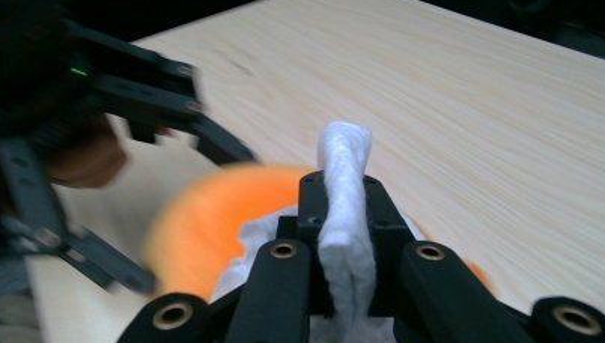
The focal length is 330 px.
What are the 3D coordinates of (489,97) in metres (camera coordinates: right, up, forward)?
(0.199, 0.079, 0.344)

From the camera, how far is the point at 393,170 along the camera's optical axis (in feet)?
0.920

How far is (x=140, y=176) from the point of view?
294 millimetres

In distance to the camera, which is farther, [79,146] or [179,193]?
[179,193]

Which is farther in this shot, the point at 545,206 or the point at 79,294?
the point at 545,206

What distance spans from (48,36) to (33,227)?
0.083m

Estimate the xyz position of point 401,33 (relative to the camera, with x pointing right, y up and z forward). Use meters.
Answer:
(0.139, 0.194, 0.459)

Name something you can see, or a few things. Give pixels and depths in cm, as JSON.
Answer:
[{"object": "folded white wipe", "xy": [345, 220], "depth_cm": 7.6}, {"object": "plush", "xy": [200, 226], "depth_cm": 12.4}]

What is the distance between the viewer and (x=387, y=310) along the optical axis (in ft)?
0.256

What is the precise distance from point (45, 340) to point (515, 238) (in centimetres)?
31.4

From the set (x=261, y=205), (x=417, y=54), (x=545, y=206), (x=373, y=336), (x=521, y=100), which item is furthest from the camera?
(x=417, y=54)

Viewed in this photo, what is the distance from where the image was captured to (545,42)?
419 mm

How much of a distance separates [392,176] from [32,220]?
0.234m

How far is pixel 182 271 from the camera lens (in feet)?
0.373

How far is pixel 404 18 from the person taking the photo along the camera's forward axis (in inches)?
19.39

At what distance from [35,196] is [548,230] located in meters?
0.303

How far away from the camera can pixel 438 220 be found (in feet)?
0.797

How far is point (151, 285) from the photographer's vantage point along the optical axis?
0.423 ft
